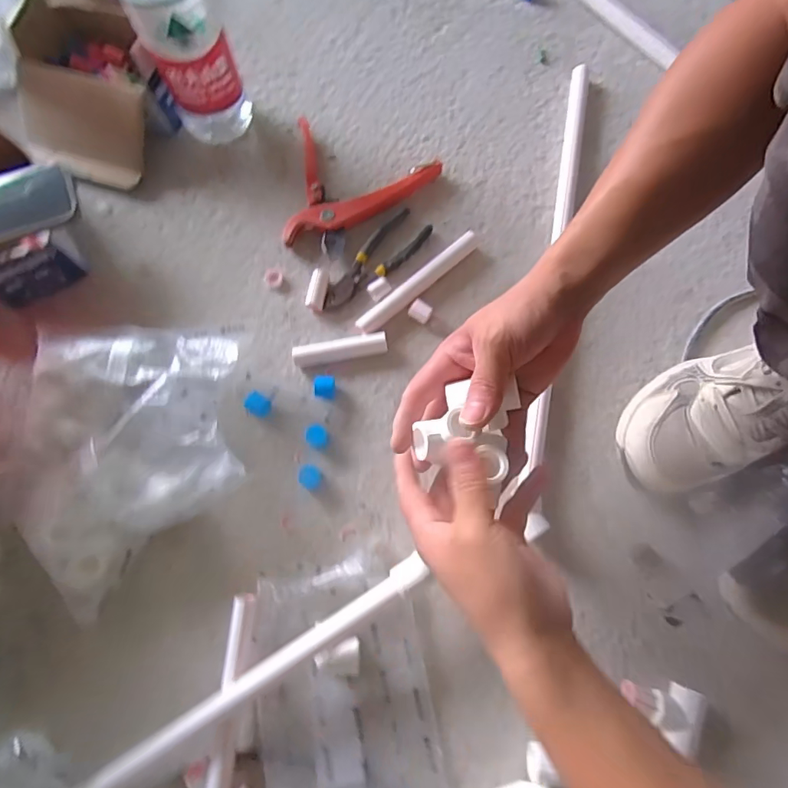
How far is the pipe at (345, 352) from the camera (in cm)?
52.7
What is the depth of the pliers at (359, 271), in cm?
55.5
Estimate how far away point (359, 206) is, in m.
0.56
